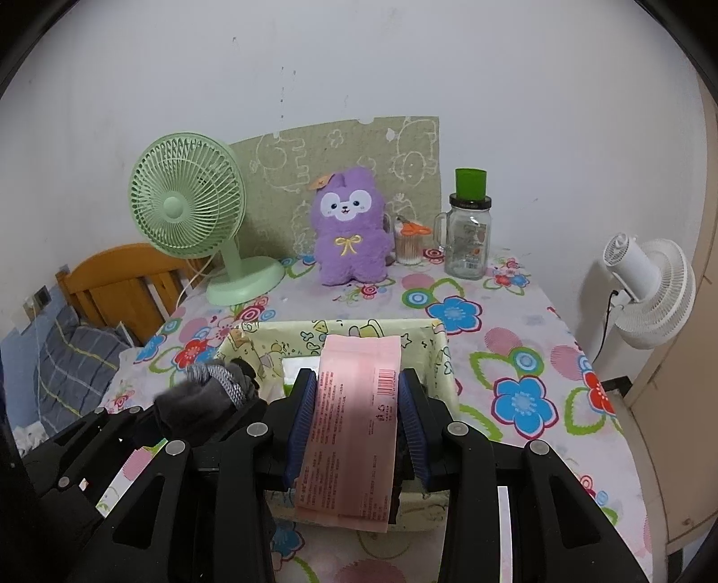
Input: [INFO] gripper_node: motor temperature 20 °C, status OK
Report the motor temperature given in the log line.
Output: The motor temperature is 20 °C.
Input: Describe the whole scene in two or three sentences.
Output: A black gripper holds a pink printed packet over a patterned fabric box on a table with a flowery cover. Behind the box are a green fan, a purple plush toy and a glass jar with a handle, set against a pale wall. A white fan is off to the right, and a wooden chair or bed frame is on the left.
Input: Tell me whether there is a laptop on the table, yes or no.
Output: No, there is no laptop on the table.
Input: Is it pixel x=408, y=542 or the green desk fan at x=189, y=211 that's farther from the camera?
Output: green desk fan at x=189, y=211
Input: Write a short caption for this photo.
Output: A robotic gripper holds a pink packet above a fabric box on a colourful table.
